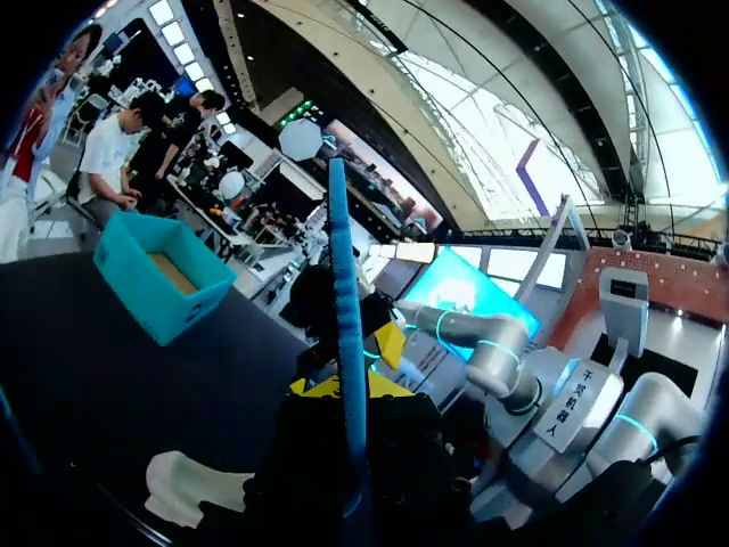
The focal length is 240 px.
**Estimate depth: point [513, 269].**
About 328 cm.

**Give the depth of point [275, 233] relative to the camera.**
Looks like 543 cm.

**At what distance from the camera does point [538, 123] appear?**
Roughly 279 cm.

